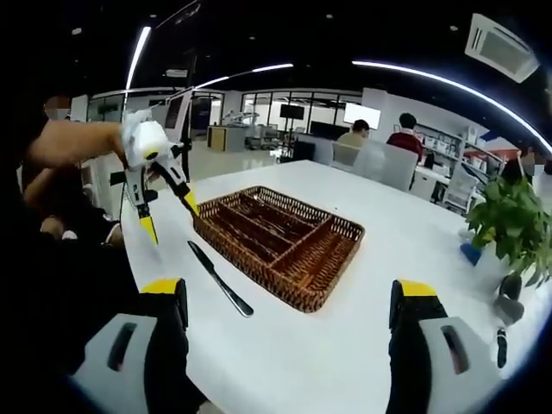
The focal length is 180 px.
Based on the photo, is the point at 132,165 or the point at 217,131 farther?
the point at 217,131

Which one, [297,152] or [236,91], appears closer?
[297,152]

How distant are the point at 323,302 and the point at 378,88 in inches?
214.47

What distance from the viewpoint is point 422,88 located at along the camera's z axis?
9.725 ft

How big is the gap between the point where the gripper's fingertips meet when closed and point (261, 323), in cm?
16.2

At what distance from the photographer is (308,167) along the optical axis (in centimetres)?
110.1

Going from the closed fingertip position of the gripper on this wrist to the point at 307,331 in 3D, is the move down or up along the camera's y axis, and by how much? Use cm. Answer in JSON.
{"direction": "down", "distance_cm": 13.5}

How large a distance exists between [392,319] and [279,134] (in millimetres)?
5621

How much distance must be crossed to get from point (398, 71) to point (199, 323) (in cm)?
487.5

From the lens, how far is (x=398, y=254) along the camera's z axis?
396mm

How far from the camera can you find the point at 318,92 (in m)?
4.847

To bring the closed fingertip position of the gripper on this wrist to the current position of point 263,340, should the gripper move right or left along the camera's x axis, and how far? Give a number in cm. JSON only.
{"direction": "left", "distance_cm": 4.2}

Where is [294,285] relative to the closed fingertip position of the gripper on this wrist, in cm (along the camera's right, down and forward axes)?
(0.1, 6.6, 11.3)

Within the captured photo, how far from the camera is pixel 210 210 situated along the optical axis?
0.446m

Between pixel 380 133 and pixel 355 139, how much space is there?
2.842 m

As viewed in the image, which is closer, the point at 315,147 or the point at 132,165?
the point at 132,165

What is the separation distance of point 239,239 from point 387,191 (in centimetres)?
83.6

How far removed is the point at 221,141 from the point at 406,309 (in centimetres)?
521.0

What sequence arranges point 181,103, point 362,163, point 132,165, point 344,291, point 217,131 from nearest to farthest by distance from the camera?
point 132,165 < point 344,291 < point 181,103 < point 362,163 < point 217,131

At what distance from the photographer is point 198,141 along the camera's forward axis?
5130 millimetres

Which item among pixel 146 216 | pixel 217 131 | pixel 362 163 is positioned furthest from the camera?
pixel 217 131

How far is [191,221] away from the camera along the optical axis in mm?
435

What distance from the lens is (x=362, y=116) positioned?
2.587 meters

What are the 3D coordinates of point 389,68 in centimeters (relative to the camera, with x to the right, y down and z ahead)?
(234.7, -301.4, 279.1)

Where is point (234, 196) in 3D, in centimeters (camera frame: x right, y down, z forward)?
(-14.8, -1.4, 50.5)

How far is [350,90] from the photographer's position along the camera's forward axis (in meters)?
4.471

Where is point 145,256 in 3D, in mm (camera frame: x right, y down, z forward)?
(-296, 117, 284)
